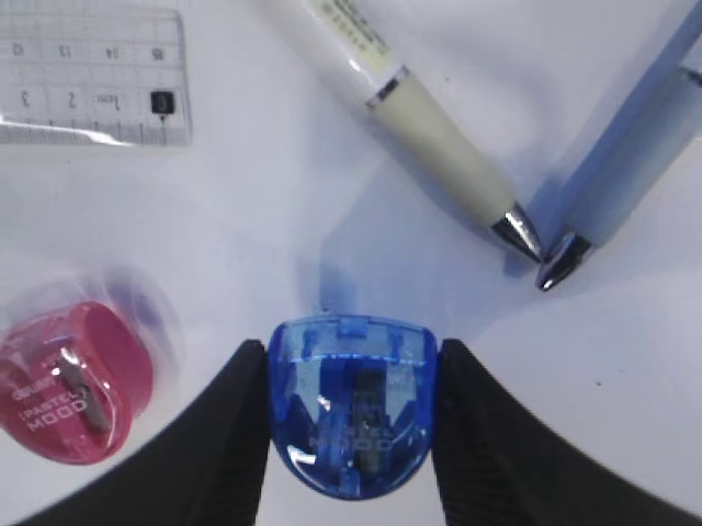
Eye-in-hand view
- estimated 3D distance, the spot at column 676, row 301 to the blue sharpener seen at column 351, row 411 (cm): 9.1
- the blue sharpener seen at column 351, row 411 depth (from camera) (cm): 10.7
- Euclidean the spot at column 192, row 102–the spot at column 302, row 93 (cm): 2.6
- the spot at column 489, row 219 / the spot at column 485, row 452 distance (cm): 6.0
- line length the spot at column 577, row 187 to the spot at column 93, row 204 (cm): 12.0
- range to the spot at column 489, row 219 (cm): 12.3
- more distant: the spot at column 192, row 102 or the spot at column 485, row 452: spot at column 192, row 102
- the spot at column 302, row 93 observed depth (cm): 12.5
